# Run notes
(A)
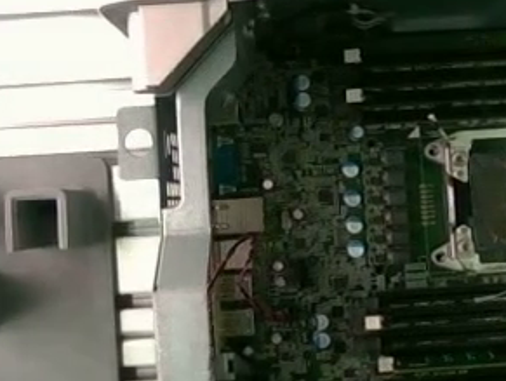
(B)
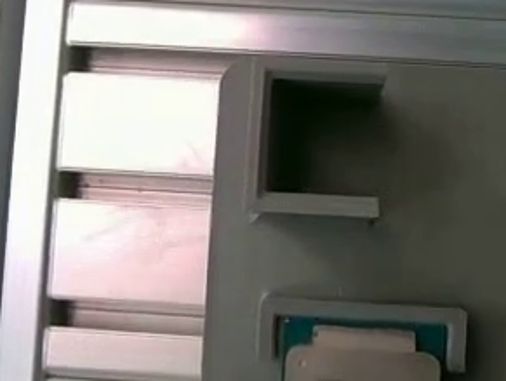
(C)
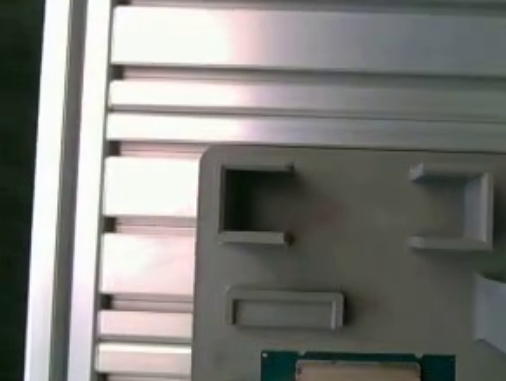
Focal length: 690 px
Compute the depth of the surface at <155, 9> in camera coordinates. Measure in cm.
36.9
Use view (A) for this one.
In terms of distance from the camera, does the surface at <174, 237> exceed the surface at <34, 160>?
No
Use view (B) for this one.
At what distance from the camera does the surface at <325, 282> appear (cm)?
20.4
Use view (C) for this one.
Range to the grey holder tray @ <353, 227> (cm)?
34.6
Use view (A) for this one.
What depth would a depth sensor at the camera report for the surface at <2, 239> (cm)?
38.7
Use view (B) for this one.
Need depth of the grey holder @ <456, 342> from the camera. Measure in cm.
18.8
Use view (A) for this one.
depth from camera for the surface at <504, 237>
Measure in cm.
35.2
